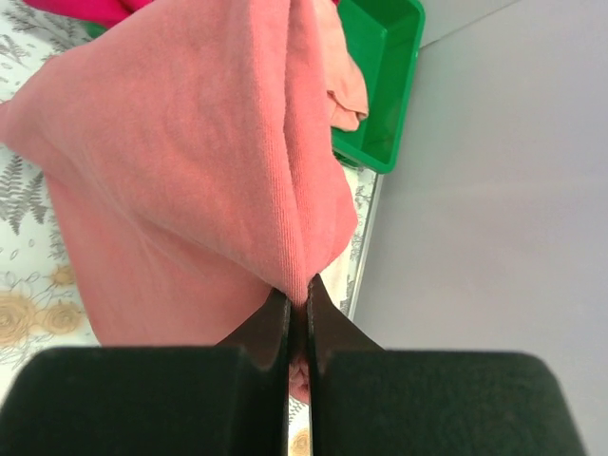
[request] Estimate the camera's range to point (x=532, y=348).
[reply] About 0.366 meters.
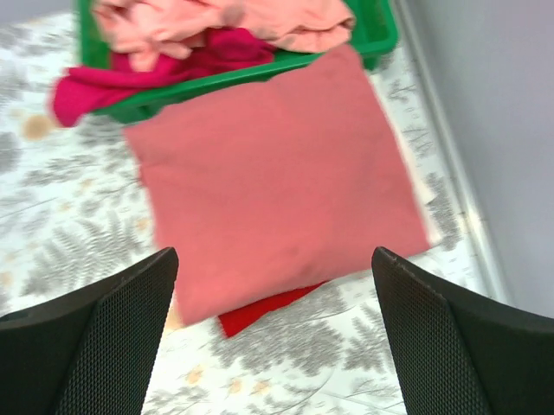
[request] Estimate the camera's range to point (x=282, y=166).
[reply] About 0.321 meters.
